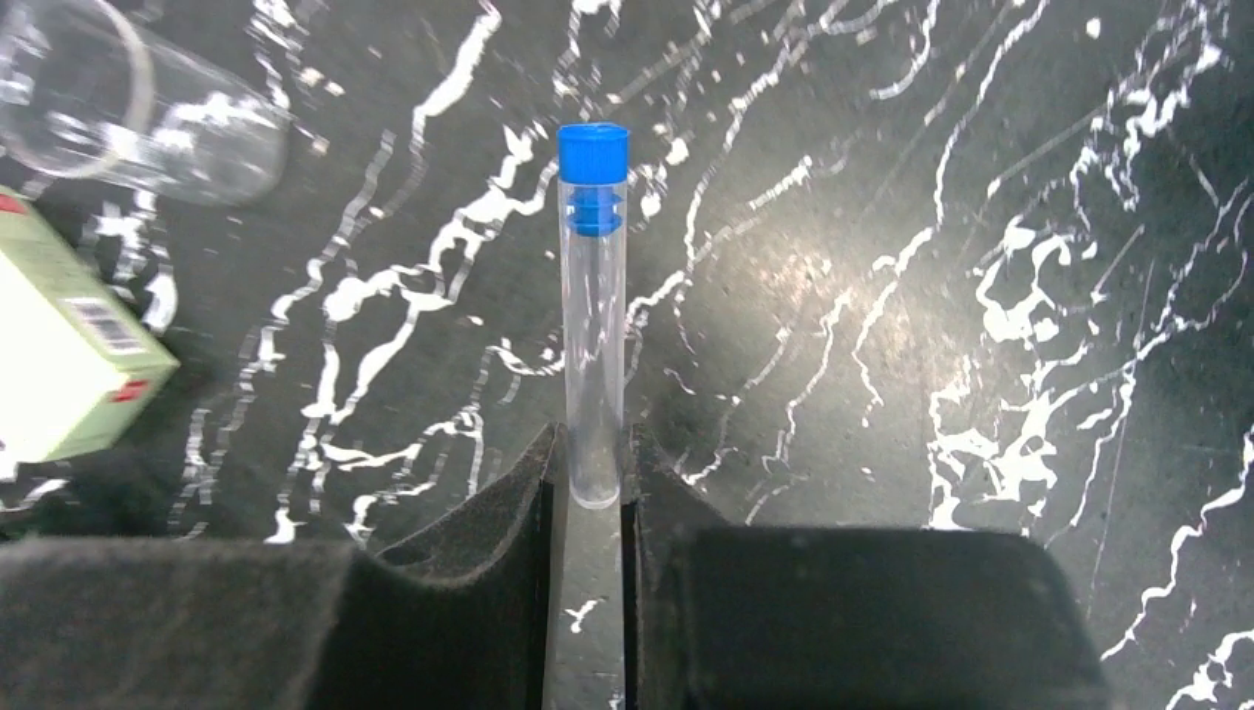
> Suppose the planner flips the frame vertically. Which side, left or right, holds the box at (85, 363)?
left
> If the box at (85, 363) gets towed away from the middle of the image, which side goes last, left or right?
right
